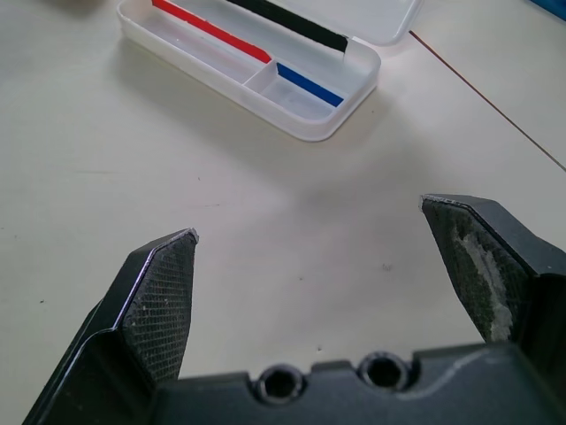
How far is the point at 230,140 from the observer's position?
22.0 centimetres

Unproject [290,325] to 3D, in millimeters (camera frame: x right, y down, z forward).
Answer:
(6, 56, 171)

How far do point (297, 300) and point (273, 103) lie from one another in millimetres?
120

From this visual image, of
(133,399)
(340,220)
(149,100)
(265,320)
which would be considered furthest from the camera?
(149,100)

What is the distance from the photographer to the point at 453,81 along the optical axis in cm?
26.0

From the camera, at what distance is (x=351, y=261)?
18.7 cm

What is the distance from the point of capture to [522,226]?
7.0cm

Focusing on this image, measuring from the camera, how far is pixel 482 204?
7.8 centimetres

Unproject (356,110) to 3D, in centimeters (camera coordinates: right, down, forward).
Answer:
(5.3, -6.9, 23.7)

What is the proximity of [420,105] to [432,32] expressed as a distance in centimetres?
8.8

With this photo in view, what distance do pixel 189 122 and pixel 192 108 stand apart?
0.040ft

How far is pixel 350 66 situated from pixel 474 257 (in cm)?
21.3

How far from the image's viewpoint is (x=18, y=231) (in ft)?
0.622

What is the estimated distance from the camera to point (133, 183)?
0.670 feet

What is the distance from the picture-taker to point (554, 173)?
22.6cm

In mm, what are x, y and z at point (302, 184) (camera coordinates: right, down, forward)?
(14, -16, 208)

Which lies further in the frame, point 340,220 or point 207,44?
point 207,44

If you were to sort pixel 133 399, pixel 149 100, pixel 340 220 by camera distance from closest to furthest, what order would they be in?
pixel 133 399 < pixel 340 220 < pixel 149 100

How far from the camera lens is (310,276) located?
0.183 meters

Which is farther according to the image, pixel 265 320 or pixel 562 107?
pixel 562 107

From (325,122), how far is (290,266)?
9.1cm

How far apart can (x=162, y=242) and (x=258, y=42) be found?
22.0 centimetres

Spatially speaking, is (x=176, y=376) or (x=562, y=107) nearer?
(x=176, y=376)
